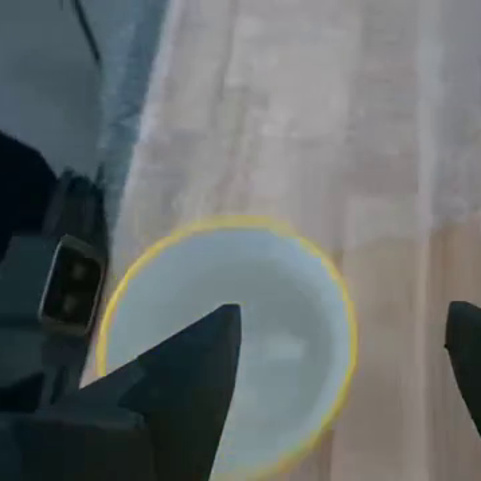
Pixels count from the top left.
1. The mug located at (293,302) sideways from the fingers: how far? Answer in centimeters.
From here, 1.3 cm to the left.
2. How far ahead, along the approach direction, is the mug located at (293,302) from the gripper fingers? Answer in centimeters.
About 4.0 cm along the axis.
